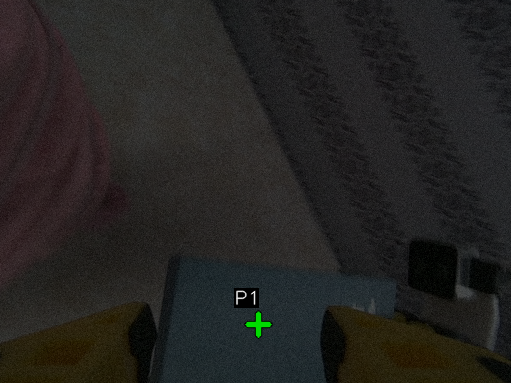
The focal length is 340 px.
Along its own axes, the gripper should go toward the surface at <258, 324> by 0.9 cm right and 6.8 cm down.
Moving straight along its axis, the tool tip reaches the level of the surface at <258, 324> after 6.1 cm.
